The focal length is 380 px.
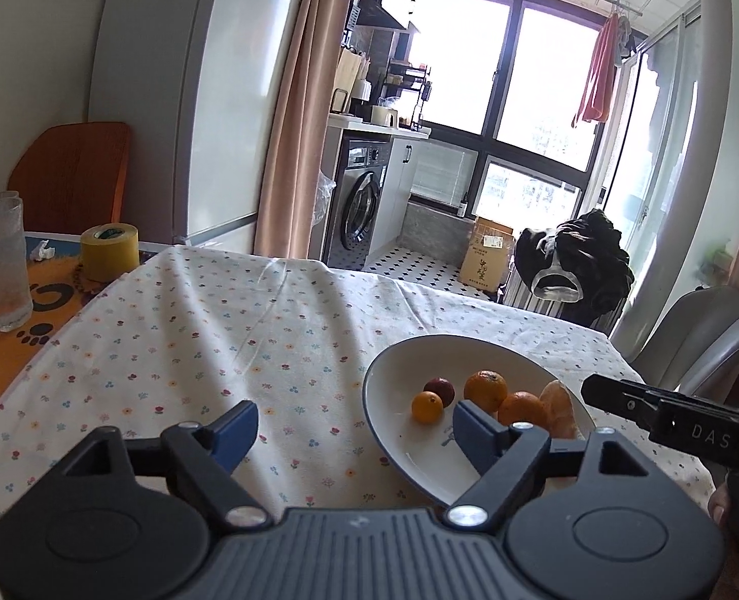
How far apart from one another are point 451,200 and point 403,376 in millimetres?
2718

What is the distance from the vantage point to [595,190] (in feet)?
7.326

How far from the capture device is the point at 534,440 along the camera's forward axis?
8.7cm

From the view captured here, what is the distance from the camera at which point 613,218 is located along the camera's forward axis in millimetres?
1749

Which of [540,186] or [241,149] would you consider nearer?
[241,149]

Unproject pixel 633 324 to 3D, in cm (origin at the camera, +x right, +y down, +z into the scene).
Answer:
(97.4, 7.8, 113.9)

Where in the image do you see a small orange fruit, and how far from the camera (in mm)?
[427,407], 285 mm

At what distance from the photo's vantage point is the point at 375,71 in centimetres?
249.3

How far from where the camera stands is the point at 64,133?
2.508ft

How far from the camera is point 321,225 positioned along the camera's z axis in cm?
163.3

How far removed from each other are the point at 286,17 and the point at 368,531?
1.245 metres

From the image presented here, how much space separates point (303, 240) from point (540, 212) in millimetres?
2032

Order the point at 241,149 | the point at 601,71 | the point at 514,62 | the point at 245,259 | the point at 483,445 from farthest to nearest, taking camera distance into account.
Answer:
1. the point at 514,62
2. the point at 601,71
3. the point at 241,149
4. the point at 245,259
5. the point at 483,445

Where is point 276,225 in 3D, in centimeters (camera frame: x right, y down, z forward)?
(-31.3, -25.4, 123.3)

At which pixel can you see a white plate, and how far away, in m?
[397, 364], 0.314 m

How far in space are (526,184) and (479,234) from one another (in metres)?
0.632

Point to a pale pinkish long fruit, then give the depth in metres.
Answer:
[559,412], 0.278 metres

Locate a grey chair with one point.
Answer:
(706, 333)

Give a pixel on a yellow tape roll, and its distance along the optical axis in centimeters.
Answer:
(110,252), 37.0 centimeters

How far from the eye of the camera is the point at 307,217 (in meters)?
1.330

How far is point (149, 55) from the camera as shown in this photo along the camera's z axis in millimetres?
722

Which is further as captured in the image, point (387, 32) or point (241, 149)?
point (387, 32)
